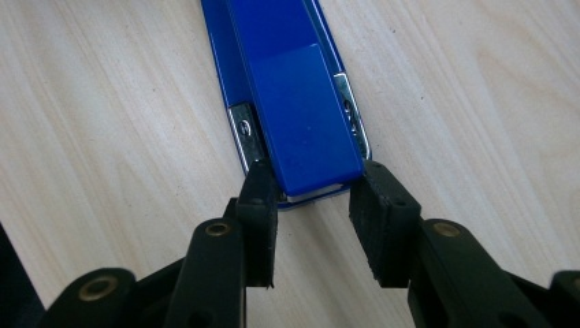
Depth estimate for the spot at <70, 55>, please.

0.147 m

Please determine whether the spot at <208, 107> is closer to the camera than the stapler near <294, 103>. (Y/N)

N

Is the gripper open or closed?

The gripper is open, with a gap between its fingertips.

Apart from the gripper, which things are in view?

A blue stapler and a light wood-grain surface.

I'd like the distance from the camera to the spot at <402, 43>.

0.143 m

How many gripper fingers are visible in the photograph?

Two gripper fingers are visible.

